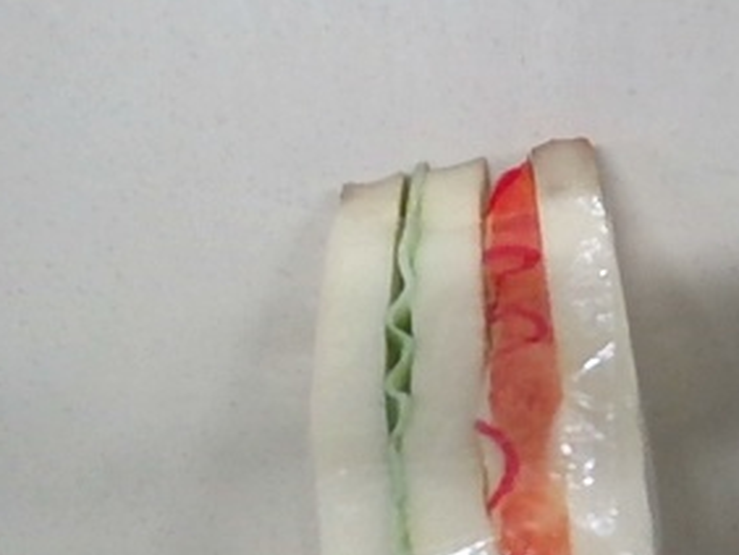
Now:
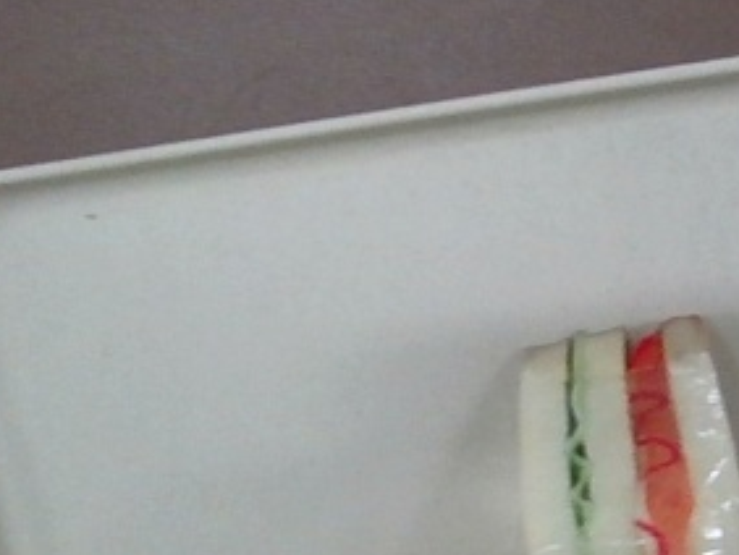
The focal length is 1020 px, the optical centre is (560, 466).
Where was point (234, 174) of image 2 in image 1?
out of view
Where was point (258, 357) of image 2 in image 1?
out of view
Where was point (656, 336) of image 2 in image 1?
[526, 167]
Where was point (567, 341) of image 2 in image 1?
[402, 177]
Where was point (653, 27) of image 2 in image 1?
out of view
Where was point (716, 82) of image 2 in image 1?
out of view
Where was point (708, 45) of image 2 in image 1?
out of view
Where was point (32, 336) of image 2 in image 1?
out of view
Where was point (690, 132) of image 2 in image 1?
out of view
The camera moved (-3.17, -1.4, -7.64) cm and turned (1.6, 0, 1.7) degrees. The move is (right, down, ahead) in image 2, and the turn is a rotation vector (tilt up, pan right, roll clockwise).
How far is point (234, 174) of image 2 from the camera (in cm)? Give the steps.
Match in image 1: out of view, so can't triangulate
Depth ≈ 25.4 cm
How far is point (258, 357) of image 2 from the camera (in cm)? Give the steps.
Match in image 1: out of view, so can't triangulate
Depth ≈ 26.7 cm
